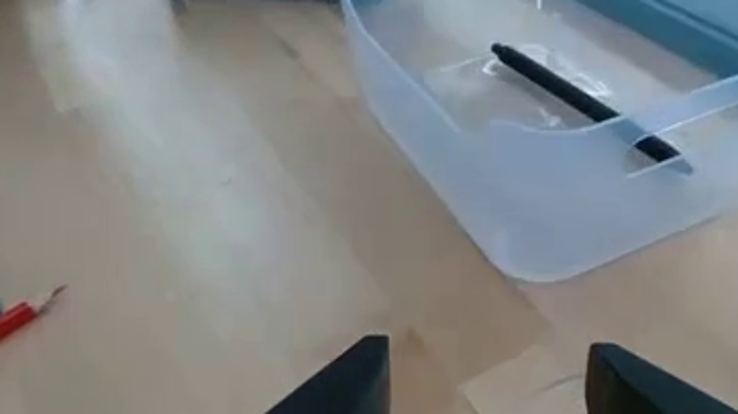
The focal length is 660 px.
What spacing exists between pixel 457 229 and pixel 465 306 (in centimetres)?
4.8

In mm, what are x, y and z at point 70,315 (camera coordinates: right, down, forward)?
(-123, 45, 282)

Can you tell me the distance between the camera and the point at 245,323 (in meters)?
0.268

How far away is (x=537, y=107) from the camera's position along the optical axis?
36.6cm

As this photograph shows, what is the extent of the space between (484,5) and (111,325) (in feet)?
1.062

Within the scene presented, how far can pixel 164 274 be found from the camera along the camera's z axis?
29.5 cm

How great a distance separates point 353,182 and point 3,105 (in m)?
0.238

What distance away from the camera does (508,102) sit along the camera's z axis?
373 millimetres

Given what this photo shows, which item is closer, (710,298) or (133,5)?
(710,298)

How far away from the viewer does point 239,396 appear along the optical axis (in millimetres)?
241

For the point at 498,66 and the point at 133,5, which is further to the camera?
the point at 133,5

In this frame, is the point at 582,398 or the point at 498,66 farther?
the point at 498,66

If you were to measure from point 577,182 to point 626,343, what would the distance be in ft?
0.209

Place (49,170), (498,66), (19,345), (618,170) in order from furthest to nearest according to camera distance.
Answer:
(498,66) > (49,170) > (19,345) > (618,170)

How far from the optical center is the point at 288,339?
25.9 centimetres

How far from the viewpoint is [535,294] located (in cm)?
26.3

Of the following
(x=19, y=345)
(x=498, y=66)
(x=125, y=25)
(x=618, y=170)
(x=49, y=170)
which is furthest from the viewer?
(x=125, y=25)

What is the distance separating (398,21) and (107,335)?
11.31 inches

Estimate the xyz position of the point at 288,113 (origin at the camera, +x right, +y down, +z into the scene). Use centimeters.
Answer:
(-4.4, -5.2, 38.6)

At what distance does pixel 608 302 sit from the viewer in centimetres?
25.5

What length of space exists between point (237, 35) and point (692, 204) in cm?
31.3

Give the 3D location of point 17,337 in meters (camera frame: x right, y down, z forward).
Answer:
(-0.142, 0.053, 0.276)

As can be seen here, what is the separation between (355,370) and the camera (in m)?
0.096
